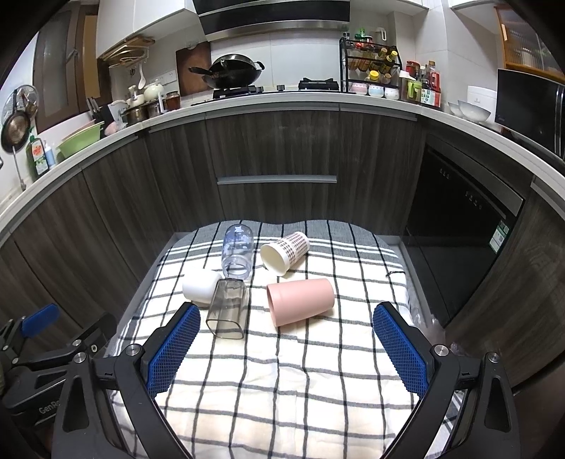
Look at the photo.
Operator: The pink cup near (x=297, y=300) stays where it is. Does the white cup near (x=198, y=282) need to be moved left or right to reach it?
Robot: Right.
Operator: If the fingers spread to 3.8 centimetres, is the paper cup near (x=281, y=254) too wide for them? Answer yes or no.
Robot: Yes.
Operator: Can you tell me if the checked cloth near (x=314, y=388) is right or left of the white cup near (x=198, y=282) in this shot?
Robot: Right.
